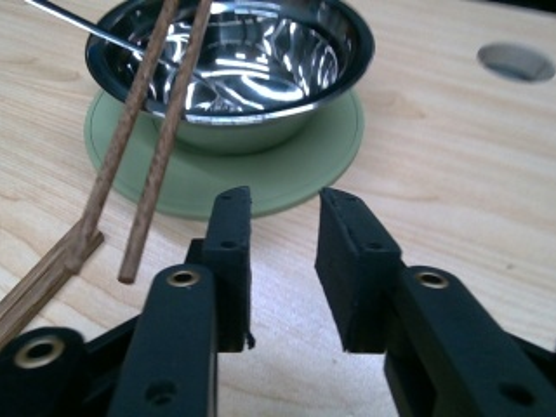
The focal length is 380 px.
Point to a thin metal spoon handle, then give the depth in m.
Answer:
(77, 21), 0.171 m

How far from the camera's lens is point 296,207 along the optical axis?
18.3 cm

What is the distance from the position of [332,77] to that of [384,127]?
1.86 inches

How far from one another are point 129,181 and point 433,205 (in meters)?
0.150

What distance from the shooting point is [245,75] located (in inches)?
8.85

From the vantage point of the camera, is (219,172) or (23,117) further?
(23,117)

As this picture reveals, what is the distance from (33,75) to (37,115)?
0.152 feet

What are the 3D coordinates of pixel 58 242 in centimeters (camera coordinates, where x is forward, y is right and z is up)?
(15.9, -9.6, -1.5)

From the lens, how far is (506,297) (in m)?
0.160

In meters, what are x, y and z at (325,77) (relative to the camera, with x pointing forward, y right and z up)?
(0.203, 0.025, 0.070)

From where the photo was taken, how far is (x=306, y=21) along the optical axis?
21.5cm

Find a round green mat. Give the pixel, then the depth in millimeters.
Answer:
(296, 174), 191 millimeters

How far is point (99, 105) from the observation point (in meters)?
0.221

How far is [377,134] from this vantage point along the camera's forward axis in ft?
0.717

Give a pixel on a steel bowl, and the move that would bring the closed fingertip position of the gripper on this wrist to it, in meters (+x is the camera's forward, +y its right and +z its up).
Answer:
(235, 59), offset (0.116, -0.028, 0.097)

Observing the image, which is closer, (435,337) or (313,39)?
(435,337)

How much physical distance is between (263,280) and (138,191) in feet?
0.251

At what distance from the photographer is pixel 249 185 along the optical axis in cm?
18.6

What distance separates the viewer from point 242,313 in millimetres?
74

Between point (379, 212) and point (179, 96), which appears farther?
point (379, 212)
